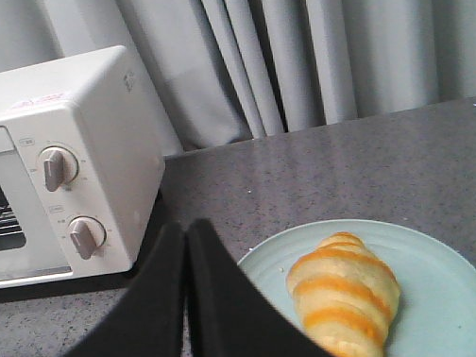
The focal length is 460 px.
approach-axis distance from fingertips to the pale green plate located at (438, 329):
165 mm
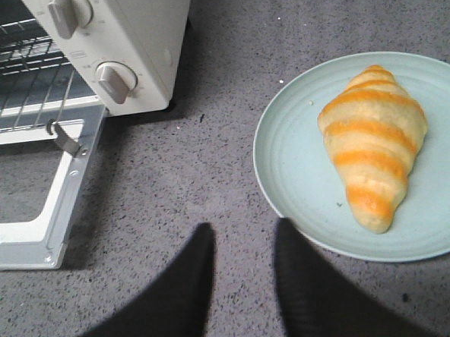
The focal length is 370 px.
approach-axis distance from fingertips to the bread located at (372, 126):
172 mm
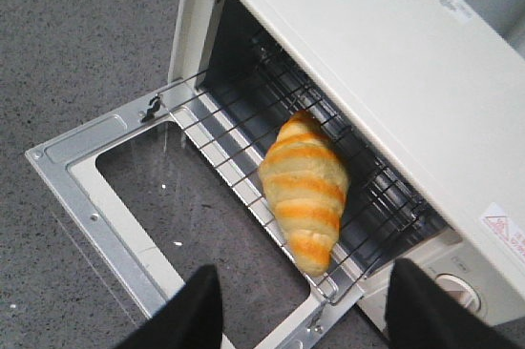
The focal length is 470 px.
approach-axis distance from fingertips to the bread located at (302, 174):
260 mm
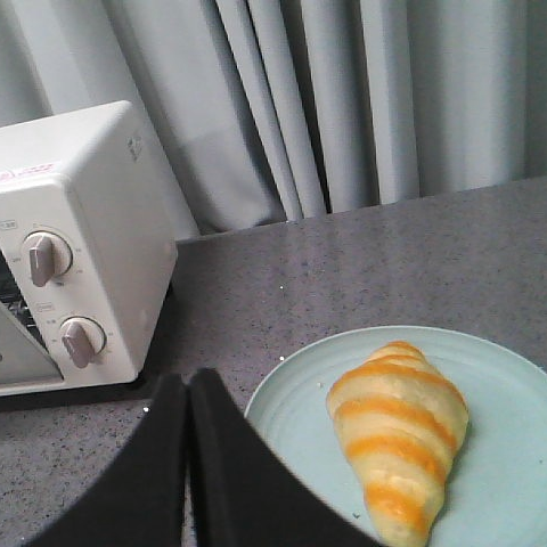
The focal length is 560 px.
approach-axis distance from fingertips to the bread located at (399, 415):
179 mm
